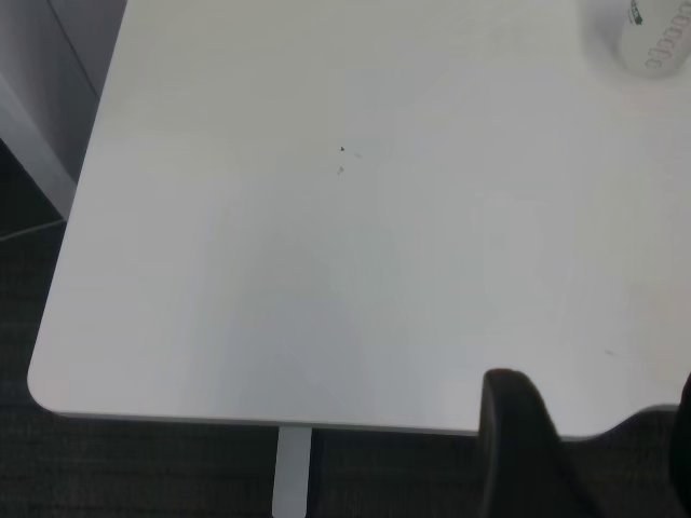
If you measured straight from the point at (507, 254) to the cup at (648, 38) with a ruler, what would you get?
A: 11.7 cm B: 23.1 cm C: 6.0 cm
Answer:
B
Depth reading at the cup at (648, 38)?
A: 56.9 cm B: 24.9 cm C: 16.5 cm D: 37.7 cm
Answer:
A
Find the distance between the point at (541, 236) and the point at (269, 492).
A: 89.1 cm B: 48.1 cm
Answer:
A
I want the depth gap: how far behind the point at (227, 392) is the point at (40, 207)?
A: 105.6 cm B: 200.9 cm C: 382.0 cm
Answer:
A
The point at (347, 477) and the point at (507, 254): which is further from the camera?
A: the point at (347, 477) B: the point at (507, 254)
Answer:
A
